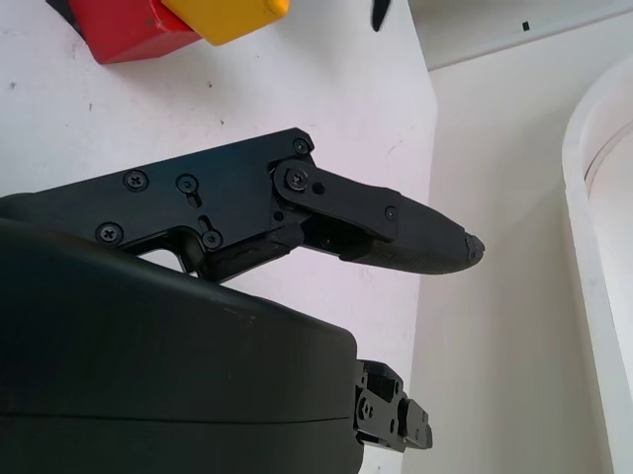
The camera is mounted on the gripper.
**Depth estimate for the spot at 173,349, please. Roughly is fine. Spell it out.**
six centimetres

**Camera-to-red block near 125,26 range? Roughly is fine. Spell it out.**
eighteen centimetres

**Please identify which of the spot at 204,402 and the spot at 343,145 is nearest the camera.**
the spot at 204,402

**Is the spot at 205,187 or the spot at 30,241 the nearer one?**
the spot at 30,241

